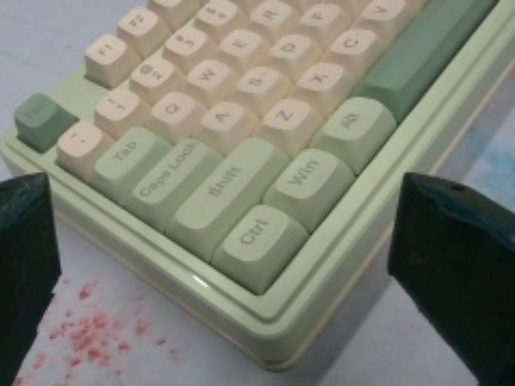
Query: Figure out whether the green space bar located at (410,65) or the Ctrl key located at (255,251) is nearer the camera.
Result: The Ctrl key.
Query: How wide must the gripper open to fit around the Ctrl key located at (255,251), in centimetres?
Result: Approx. 2.2 centimetres.
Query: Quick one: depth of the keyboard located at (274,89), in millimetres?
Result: Approx. 156 millimetres.
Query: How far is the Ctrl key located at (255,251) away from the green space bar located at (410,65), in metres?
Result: Approx. 0.079 metres.
